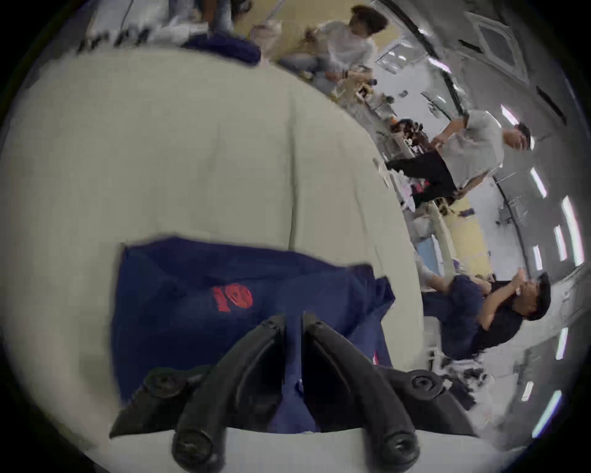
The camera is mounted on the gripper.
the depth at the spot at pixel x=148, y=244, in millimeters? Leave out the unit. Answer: 119
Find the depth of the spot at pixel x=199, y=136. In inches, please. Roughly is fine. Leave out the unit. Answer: 7
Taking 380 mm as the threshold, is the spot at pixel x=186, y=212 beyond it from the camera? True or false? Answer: False.
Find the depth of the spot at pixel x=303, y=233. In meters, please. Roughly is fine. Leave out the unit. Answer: 0.24
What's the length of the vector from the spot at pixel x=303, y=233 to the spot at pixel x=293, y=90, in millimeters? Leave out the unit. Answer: 496
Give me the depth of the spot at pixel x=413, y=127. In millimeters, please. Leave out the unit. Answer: 3144
